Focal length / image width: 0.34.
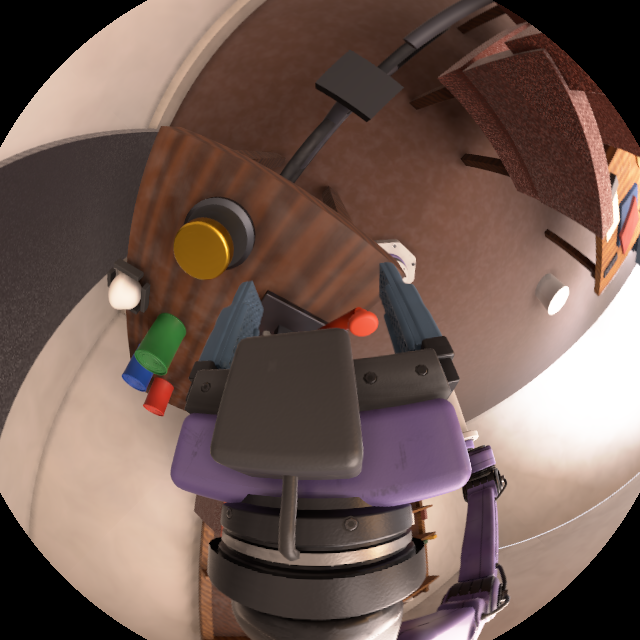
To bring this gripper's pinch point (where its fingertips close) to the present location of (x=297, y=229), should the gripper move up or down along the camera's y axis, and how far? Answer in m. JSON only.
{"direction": "up", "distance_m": 0.089}

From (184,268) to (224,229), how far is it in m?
0.070

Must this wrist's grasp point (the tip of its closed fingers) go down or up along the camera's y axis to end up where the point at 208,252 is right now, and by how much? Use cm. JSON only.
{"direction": "up", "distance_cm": 5.0}

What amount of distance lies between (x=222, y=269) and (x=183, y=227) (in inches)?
2.62

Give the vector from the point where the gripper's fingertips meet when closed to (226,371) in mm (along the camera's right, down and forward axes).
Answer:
(-34, 44, -78)

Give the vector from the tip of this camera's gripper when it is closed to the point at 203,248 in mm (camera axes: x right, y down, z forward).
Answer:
(-124, -54, 49)

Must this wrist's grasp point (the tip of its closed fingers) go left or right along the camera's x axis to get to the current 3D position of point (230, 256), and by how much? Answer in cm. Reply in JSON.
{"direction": "left", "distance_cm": 9.6}

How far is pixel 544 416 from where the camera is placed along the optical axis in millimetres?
1963

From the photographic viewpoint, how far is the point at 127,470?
71.2 cm

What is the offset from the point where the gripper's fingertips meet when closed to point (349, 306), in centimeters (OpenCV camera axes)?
(4.8, 0.3, 18.2)

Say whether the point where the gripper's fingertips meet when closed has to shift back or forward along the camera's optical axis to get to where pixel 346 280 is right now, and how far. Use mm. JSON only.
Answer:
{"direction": "forward", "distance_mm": 150}

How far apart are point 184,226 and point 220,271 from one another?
0.067 m

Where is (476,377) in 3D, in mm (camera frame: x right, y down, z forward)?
(1870, 687, 2092)

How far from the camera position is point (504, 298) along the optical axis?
131.7 cm

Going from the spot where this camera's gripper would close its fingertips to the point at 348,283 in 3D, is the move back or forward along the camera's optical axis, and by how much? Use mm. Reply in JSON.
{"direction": "forward", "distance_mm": 154}

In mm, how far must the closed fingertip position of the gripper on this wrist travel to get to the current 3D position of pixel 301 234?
135

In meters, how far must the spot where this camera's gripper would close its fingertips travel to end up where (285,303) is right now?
0.171

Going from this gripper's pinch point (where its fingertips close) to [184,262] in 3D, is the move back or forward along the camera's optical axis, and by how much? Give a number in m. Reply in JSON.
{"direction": "forward", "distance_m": 0.059}

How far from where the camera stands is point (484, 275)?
1.193 m

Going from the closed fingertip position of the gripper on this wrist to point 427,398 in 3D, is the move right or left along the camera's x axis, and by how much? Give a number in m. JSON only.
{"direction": "right", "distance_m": 0.035}
